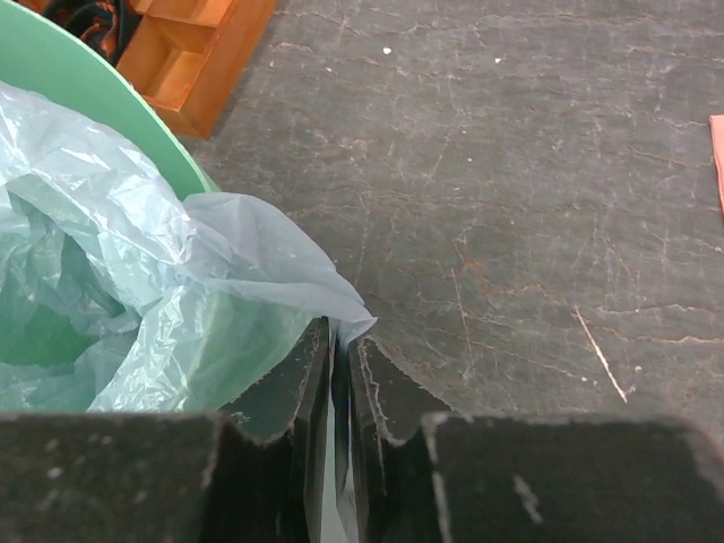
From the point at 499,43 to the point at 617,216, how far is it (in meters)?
0.181

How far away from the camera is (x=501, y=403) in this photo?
0.336 metres

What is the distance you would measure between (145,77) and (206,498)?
0.526m

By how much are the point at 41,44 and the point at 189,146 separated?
11.97 inches

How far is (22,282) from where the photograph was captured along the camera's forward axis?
20.9cm

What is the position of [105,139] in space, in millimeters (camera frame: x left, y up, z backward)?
(64, 33, -119)

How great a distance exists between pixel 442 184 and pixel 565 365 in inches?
6.38

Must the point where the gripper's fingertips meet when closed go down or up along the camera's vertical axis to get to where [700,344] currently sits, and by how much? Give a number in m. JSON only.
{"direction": "down", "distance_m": 0.030}

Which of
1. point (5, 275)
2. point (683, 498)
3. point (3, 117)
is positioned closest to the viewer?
point (683, 498)

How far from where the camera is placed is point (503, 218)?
1.229ft

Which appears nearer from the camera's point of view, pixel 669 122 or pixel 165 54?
pixel 669 122

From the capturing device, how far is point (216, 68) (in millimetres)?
434

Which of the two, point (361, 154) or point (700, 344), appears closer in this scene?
point (700, 344)

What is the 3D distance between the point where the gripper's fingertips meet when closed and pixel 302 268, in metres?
0.024

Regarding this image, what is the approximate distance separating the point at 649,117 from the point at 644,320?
15.9cm

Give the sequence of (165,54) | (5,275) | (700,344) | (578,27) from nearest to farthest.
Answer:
(5,275) → (700,344) → (578,27) → (165,54)

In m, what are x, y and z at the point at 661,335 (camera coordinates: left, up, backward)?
(-0.198, -0.043, -0.330)

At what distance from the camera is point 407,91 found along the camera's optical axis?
42.6 cm

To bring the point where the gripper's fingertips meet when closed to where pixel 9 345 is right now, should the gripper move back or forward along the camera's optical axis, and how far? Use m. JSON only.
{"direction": "forward", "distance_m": 0.069}

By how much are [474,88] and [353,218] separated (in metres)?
0.151

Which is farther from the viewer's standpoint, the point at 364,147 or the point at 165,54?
the point at 165,54

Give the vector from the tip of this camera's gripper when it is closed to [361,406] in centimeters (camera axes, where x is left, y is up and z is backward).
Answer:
(-0.7, -0.5, 6.8)

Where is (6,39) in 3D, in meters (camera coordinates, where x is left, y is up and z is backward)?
(0.126, 0.082, -0.167)

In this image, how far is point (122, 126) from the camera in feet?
0.473

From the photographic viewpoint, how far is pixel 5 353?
219mm

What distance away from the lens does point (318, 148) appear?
16.72 inches

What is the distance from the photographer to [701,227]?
346 millimetres
